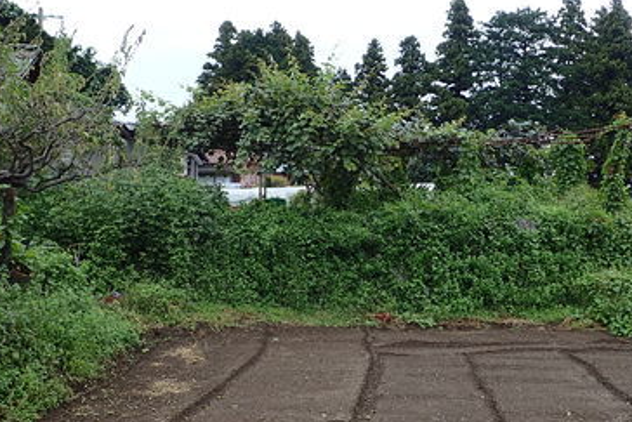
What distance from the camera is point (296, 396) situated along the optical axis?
5.13m

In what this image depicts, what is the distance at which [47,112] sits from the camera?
4.61 meters

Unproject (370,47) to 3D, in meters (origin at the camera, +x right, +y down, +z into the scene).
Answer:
(2.83, -8.40, 33.10)

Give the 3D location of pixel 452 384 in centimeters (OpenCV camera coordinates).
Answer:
(125, 160, 560)

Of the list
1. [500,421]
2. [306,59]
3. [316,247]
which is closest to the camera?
[500,421]

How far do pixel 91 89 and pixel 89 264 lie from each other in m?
3.54

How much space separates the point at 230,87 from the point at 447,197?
4.13 metres

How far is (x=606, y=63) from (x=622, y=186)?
17473mm

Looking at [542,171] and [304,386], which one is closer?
[304,386]

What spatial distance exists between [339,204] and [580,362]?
193 inches

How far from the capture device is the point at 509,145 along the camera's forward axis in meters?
12.1

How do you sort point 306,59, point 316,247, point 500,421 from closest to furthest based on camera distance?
point 500,421
point 316,247
point 306,59

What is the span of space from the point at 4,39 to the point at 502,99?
29.6m

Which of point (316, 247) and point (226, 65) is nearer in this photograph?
point (316, 247)

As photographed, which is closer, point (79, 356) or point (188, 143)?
point (79, 356)

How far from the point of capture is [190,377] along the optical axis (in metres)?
5.77

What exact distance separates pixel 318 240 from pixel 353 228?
57cm

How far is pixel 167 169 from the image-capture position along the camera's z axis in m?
10.3

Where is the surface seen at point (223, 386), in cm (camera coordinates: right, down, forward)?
(-83, 158, 543)

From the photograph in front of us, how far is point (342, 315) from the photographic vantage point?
9.14 meters

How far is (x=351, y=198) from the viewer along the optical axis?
10405 millimetres

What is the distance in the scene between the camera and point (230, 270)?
938 centimetres

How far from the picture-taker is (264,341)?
7.68m
